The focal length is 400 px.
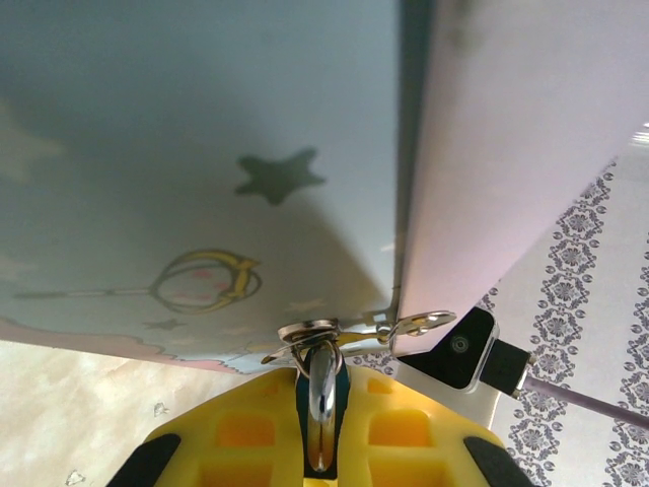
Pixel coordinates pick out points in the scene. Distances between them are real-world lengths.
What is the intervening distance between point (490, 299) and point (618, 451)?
0.28m

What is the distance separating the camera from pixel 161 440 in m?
0.06

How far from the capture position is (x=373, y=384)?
8.4 cm

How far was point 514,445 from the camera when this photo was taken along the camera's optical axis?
0.62 metres

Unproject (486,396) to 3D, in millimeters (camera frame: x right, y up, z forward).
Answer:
(80, -71, 188)

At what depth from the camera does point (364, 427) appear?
67 millimetres

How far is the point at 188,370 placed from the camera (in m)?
0.23

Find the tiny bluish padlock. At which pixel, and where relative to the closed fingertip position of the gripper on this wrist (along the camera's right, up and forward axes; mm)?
(322,398), offset (0, 10, -30)

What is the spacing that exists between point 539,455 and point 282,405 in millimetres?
702

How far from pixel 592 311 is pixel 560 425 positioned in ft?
0.61

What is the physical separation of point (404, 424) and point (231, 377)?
0.24 metres

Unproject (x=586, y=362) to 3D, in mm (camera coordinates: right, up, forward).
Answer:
(422, -182, 619)

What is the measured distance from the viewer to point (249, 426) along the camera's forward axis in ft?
0.23

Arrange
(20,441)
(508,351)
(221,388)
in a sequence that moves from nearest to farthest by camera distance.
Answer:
1. (20,441)
2. (508,351)
3. (221,388)

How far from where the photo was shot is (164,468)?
55 millimetres

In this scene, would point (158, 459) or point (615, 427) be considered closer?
point (158, 459)

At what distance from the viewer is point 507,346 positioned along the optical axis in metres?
0.19
